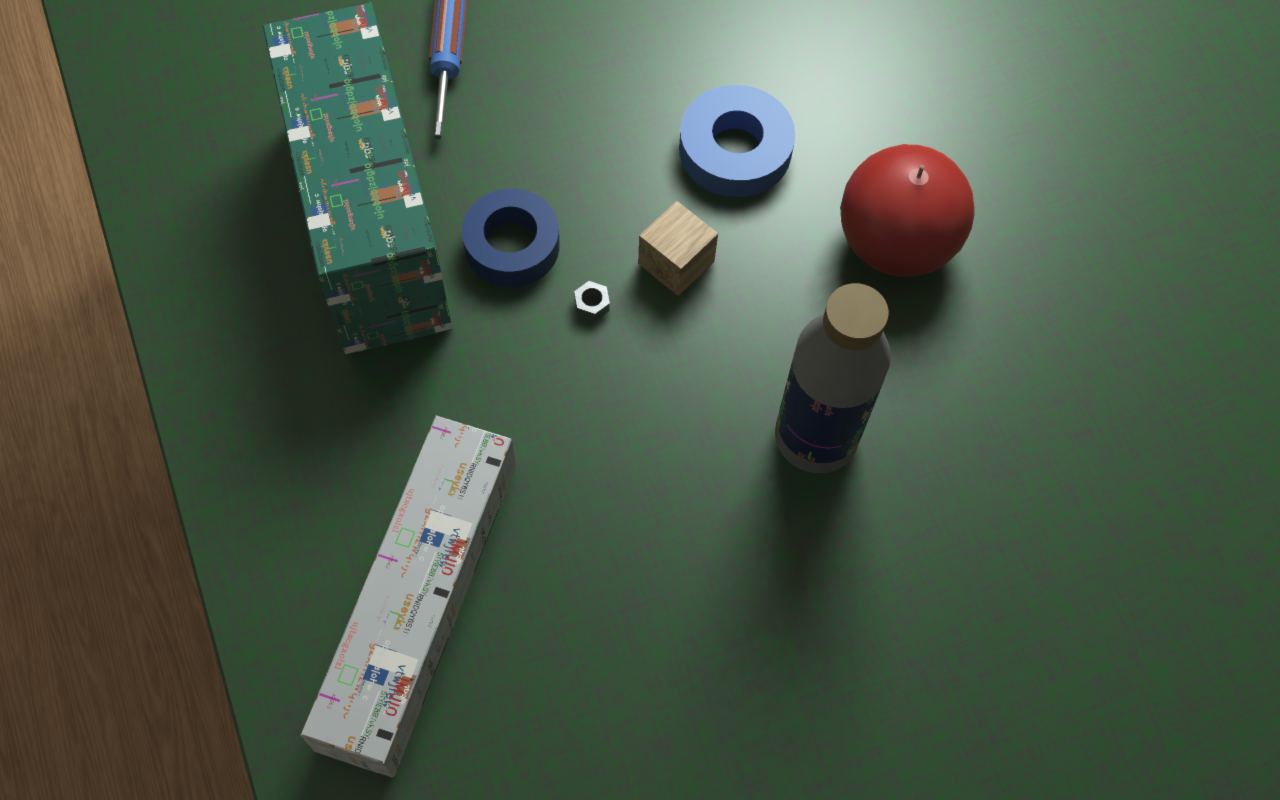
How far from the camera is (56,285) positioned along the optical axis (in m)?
1.594

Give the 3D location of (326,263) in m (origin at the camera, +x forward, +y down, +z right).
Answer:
(0.779, -0.072, -0.166)

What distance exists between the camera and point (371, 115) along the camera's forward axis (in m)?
0.820

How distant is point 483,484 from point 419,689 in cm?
11.2

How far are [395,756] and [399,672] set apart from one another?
1.71 inches

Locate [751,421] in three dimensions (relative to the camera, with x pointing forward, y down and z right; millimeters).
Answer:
(849, 12, 64)

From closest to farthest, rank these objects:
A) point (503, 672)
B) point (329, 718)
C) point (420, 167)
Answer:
point (329, 718) < point (503, 672) < point (420, 167)

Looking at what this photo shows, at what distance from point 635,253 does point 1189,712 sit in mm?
405

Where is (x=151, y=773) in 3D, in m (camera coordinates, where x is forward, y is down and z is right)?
(1.379, 0.349, -0.457)

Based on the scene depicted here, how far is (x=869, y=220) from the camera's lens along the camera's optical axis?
2.765 feet

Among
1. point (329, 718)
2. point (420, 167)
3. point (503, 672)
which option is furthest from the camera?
point (420, 167)

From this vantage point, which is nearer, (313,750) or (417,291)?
(313,750)

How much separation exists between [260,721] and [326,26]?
39.0 cm

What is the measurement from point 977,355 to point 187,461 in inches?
18.10

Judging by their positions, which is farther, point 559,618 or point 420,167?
point 420,167

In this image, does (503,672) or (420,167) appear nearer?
(503,672)

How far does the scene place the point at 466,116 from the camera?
93.4 cm

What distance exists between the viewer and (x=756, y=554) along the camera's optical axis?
32.10 inches

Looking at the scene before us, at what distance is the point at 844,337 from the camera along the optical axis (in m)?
0.709

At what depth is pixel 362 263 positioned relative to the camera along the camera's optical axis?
0.780 meters

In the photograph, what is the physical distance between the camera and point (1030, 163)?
0.929m

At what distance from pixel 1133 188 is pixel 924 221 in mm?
176

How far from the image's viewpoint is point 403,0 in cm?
97.2
